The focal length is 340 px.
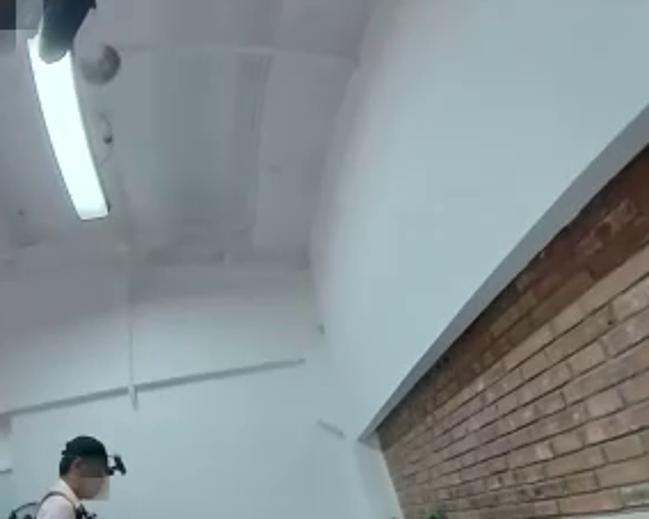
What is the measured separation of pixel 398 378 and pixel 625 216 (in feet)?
3.543

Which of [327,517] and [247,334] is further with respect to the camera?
[247,334]

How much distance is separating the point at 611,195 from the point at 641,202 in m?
0.078

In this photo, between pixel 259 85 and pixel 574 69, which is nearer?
pixel 574 69

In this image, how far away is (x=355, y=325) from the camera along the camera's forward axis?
196.8cm

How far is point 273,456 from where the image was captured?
7.348 ft

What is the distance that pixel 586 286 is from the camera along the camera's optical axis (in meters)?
0.641

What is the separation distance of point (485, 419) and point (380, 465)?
4.644 feet

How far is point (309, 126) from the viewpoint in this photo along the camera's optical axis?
245.0 centimetres

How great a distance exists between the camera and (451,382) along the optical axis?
1.223 m

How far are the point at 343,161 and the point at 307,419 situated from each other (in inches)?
67.51

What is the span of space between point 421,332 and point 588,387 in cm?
62.9

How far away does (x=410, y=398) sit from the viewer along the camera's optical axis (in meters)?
1.625

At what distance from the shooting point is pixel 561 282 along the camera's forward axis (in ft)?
2.358

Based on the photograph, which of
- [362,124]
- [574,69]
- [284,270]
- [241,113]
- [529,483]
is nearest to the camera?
[574,69]

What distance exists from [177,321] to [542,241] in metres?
2.777

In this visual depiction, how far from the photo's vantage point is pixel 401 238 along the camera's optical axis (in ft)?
4.338

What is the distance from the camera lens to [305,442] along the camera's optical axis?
2296 mm

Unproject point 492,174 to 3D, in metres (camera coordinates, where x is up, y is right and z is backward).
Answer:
(0.225, 0.380, -0.799)

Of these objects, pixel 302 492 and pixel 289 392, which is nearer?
pixel 302 492

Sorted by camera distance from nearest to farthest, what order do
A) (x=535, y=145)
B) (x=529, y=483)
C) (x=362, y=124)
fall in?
(x=535, y=145) → (x=529, y=483) → (x=362, y=124)

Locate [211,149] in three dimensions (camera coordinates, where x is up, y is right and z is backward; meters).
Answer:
(0.728, -0.759, -2.536)

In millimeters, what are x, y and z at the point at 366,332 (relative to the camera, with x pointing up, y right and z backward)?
(-360, 200, -1763)
